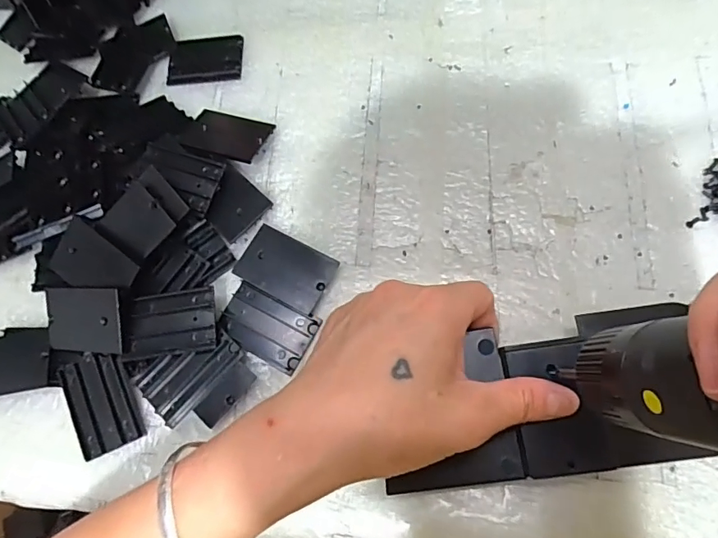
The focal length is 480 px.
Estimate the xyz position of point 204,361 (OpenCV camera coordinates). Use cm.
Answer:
(-8.5, 5.1, 26.4)

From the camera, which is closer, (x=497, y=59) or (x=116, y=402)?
(x=116, y=402)

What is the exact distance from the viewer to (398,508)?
23.8 centimetres

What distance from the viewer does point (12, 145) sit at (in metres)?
0.32

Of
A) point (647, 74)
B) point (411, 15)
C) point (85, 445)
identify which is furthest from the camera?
point (411, 15)

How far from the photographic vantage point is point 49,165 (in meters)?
0.30

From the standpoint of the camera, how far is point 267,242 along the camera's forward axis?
0.29 meters

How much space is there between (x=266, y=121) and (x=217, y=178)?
56 millimetres

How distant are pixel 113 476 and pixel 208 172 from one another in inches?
7.06

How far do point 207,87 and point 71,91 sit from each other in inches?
3.56

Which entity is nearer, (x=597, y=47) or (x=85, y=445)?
(x=85, y=445)

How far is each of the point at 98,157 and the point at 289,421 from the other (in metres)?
0.23

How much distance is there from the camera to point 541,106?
300mm

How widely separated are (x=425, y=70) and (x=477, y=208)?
10.5cm

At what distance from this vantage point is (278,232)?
0.29 metres

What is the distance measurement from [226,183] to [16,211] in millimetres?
133

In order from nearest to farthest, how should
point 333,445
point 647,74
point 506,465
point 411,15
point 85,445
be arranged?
point 333,445 → point 506,465 → point 85,445 → point 647,74 → point 411,15

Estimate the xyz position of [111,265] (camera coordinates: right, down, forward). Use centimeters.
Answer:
(-13.9, -0.2, 26.9)

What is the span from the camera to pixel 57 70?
343mm

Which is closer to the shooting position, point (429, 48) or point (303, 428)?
point (303, 428)

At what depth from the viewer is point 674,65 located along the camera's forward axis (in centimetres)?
29.7

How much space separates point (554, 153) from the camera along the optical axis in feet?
0.95

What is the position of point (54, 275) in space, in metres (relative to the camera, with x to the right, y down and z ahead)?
(-0.181, 0.004, 0.284)
